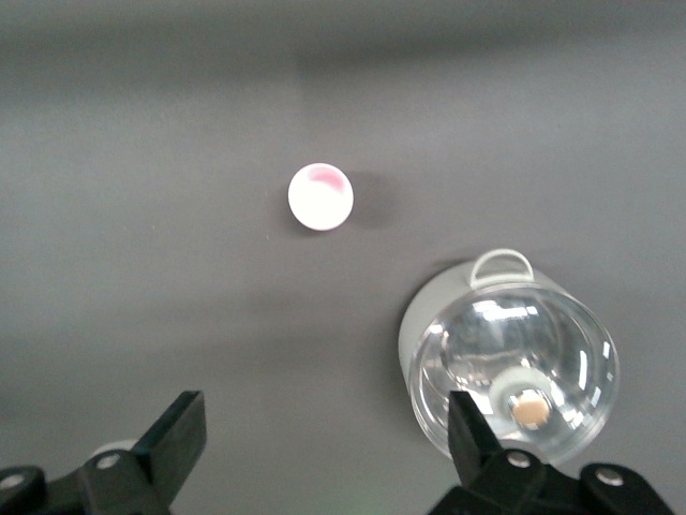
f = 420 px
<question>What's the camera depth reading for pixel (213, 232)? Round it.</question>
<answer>59 centimeters</answer>
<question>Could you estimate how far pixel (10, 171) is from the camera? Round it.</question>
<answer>58 centimeters</answer>
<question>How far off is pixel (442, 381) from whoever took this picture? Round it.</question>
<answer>57 centimeters</answer>
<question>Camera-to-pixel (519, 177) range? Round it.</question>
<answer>56 centimeters</answer>
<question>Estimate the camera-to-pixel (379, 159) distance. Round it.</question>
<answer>56 centimeters</answer>
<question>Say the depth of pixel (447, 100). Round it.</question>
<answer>54 centimeters</answer>
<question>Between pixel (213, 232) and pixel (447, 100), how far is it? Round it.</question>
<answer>37 centimeters</answer>
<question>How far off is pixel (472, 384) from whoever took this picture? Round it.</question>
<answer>58 centimeters</answer>
